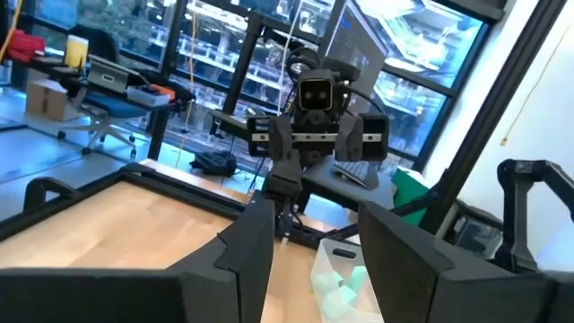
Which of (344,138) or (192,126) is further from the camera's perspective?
(192,126)

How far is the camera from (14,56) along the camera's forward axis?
177.5cm

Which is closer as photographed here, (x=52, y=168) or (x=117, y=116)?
(x=52, y=168)

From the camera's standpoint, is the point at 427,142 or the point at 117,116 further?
the point at 427,142

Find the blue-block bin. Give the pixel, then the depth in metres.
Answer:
(345, 278), 0.615 metres

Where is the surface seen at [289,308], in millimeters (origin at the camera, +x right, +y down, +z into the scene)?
(-1, 248, 499)

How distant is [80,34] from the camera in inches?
97.28

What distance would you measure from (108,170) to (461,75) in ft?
12.207

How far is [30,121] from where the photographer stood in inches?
109.05

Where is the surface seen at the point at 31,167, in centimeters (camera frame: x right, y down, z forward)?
(-194.1, 2.2, 215.9)

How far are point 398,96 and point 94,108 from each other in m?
3.161

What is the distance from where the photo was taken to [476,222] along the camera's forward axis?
308.9 cm

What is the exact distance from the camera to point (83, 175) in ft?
7.570

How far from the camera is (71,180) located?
2176 millimetres

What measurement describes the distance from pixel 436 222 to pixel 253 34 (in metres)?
0.922

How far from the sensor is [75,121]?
116.35 inches

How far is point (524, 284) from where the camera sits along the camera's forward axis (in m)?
0.038

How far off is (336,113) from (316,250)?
41.1cm
